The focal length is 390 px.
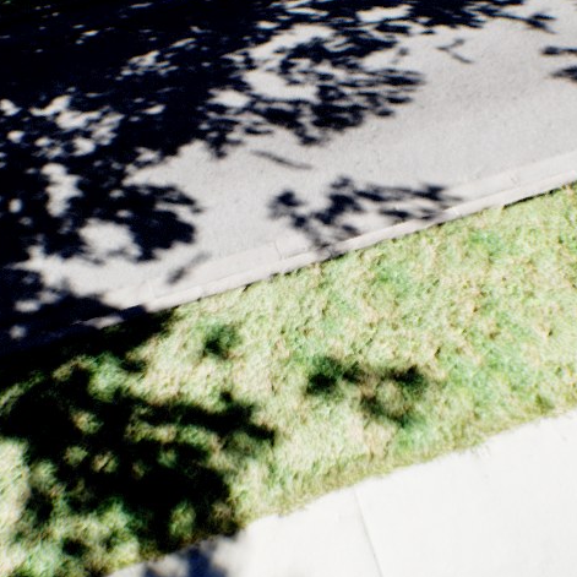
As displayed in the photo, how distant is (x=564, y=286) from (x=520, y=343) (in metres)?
0.72

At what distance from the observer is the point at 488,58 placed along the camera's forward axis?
5434mm

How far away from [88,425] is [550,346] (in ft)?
12.1

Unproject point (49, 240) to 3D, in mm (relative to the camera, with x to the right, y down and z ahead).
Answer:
(-2719, -550, 4804)

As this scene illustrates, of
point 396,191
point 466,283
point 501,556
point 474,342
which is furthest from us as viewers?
point 396,191

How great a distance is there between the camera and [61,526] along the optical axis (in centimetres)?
288

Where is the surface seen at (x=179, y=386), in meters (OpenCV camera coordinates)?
(-0.87, 0.80, 3.31)

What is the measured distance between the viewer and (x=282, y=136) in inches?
204

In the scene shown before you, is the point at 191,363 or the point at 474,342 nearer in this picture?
the point at 474,342

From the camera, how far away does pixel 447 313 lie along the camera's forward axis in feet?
10.5

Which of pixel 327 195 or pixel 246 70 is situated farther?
pixel 246 70

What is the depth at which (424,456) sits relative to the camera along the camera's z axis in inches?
104

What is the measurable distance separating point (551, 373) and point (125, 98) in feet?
22.4

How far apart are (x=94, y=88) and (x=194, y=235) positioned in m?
4.14

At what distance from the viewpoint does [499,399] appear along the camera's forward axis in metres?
2.75

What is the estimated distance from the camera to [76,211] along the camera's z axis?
5.03m

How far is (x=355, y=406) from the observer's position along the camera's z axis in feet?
9.63

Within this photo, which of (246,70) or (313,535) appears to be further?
(246,70)

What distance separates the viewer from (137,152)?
18.1 feet

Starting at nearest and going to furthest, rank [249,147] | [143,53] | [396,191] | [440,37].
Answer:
[396,191]
[249,147]
[440,37]
[143,53]

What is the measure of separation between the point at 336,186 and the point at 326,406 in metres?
2.58

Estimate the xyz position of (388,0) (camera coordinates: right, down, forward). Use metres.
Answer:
(1.85, -5.24, 6.98)

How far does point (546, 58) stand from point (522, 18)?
1.24 m
